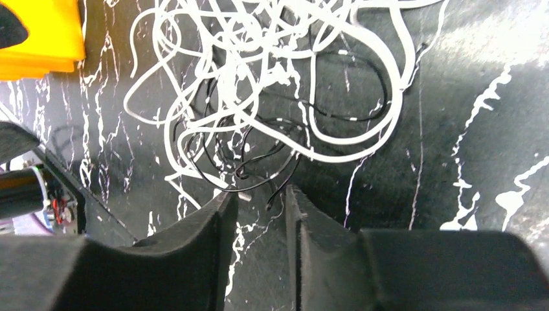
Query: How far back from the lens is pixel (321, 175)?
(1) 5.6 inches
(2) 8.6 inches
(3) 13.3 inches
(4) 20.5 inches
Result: (1)
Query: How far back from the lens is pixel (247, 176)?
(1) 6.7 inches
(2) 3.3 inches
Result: (1)
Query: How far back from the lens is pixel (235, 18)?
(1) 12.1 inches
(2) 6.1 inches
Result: (2)
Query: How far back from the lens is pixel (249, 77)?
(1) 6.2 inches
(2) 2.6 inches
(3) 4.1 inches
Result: (1)
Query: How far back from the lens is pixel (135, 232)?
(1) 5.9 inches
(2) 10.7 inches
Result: (2)
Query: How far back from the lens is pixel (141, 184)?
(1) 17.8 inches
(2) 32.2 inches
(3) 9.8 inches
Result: (3)
